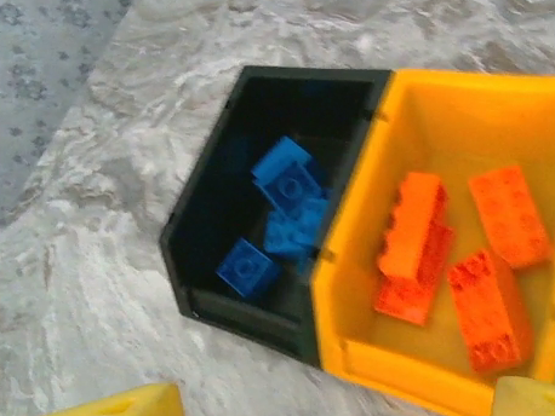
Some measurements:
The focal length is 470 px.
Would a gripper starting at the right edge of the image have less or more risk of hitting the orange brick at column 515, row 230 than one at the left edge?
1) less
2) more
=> 2
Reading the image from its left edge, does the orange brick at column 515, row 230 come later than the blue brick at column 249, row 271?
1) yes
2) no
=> 1
